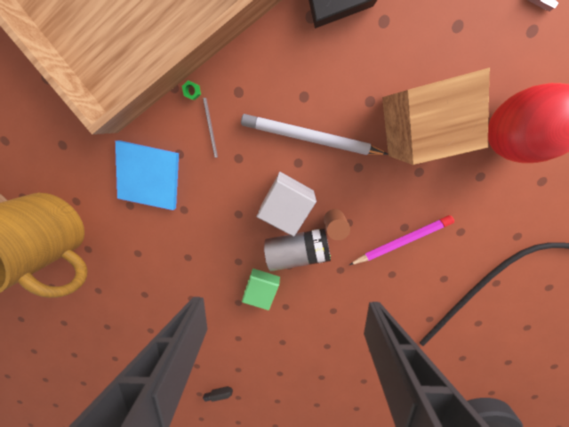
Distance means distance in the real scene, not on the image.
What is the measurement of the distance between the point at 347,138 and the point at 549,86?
0.452 ft

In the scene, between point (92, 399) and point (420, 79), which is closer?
point (420, 79)

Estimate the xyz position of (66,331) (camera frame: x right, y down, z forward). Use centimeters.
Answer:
(-28.8, 15.6, 32.3)

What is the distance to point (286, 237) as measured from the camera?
23.9 centimetres

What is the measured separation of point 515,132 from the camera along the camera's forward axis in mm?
176

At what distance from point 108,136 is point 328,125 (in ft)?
0.679

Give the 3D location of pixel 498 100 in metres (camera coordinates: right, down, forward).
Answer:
(0.180, -0.096, 0.206)

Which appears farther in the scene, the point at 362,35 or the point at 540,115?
the point at 362,35

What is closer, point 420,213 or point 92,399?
point 420,213

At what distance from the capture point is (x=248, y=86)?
21.1 cm

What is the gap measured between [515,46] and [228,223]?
0.287m

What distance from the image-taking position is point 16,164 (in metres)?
0.245

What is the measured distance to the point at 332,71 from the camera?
204 mm

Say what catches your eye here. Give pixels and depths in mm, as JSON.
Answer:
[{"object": "pen", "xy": [309, 135], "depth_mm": 213}, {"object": "battery", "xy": [297, 250], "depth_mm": 230}, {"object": "pencil", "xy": [405, 239], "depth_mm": 246}, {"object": "cap", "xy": [336, 224], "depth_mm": 222}, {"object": "block", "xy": [287, 204], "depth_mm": 207}]

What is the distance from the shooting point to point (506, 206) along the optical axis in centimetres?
23.8

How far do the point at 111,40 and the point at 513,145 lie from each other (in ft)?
1.067

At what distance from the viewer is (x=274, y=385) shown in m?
0.342

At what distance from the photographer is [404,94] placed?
16.7cm
